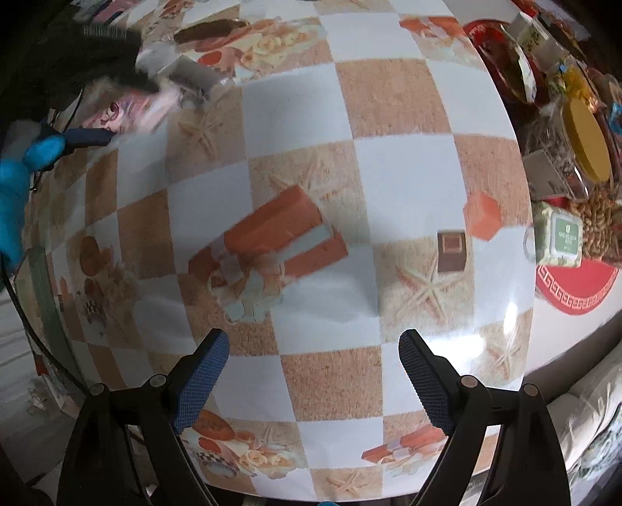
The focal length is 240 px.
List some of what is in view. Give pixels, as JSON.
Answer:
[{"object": "red mat", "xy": [575, 285]}, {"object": "pink packet", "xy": [132, 111]}, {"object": "yellow-lidded jar", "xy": [586, 144]}]

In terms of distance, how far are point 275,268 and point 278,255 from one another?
0.035ft

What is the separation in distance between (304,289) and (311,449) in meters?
0.192

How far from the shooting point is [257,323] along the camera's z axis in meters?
0.197

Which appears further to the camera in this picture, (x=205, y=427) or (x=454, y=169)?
(x=205, y=427)

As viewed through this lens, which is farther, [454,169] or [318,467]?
[318,467]

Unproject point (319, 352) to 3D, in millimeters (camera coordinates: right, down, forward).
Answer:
(5, 74, 194)

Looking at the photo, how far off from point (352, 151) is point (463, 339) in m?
0.185

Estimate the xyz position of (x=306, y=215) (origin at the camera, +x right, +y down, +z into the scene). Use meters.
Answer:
(-0.005, -0.038, 0.180)

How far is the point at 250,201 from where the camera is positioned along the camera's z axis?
0.184 metres

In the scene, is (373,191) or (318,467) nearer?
(373,191)

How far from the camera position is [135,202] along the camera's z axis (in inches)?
7.78

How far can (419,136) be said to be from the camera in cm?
16.0

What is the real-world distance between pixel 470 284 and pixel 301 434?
0.223 m

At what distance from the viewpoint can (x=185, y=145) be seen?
184 mm

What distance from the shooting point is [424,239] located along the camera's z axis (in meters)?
0.171

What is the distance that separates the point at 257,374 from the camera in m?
0.205

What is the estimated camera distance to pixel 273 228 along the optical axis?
18.5cm
